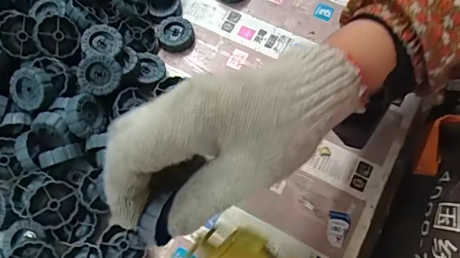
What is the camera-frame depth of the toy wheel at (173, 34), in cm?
42.5
